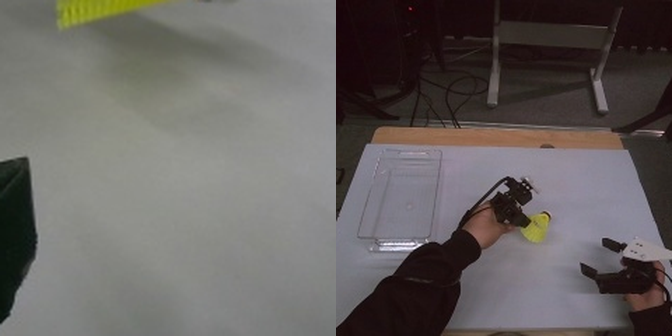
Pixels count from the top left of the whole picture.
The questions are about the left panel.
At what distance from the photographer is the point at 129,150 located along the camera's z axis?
20.6 cm

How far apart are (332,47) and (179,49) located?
0.083 meters

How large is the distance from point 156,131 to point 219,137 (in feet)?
0.097

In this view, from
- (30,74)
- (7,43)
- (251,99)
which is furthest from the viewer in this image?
(7,43)

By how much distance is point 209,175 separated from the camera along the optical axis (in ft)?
0.625

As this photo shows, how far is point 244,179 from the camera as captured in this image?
0.186 meters

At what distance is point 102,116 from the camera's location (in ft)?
0.734

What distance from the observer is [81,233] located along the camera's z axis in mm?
178

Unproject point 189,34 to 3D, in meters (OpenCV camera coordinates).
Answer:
(0.013, -0.078, 0.264)

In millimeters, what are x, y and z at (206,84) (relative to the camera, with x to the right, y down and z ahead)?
(20, -42, 230)

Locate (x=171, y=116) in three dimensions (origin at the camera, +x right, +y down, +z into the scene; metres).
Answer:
(0.002, -0.025, 0.218)

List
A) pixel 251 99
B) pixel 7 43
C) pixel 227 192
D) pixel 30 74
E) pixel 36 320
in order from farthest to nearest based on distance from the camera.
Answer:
pixel 7 43 > pixel 30 74 > pixel 251 99 > pixel 227 192 > pixel 36 320

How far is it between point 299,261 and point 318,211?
24mm

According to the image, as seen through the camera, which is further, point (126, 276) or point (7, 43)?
point (7, 43)

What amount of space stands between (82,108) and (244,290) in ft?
0.407

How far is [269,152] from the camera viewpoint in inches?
7.67

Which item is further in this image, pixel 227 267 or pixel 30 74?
pixel 30 74

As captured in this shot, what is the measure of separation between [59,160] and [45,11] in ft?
0.464

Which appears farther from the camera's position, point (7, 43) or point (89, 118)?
point (7, 43)

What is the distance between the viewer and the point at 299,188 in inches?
7.10

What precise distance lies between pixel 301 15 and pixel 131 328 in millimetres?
204

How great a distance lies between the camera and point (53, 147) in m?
0.212

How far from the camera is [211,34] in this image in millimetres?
261
